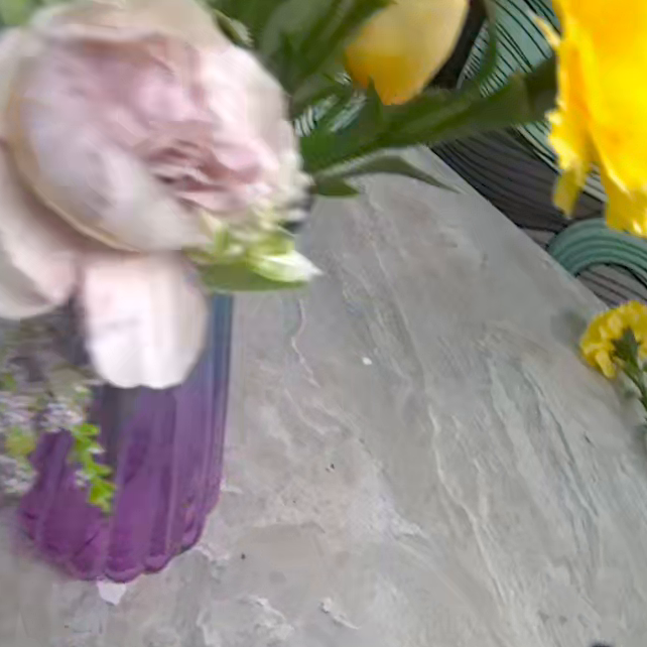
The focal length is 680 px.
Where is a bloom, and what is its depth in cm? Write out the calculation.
Position in the image: (117, 120)
Endpoints: (8, 317), (205, 10)
Span in pixels = √((205 − 8)² + (317 − 10)²) = 365 px
Actual span ≈ 6.3 cm
Depth = focal length × actual span ÷ span in pixels = 680 × 6.3 ÷ 365 = 11.7 cm
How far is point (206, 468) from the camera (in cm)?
33.5
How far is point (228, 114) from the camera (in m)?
0.120
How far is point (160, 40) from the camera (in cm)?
11.4
